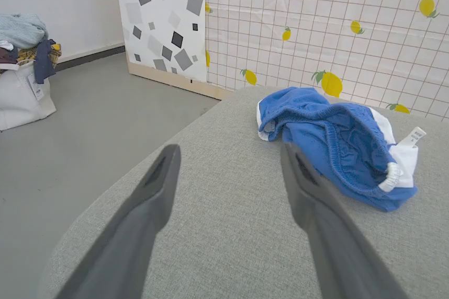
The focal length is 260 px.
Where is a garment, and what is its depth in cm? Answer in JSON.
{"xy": [341, 134], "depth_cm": 28.3}
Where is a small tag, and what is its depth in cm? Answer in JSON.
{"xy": [408, 141], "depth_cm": 27.8}
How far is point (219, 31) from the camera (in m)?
1.11
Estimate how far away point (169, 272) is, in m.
0.22
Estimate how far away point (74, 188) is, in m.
0.82
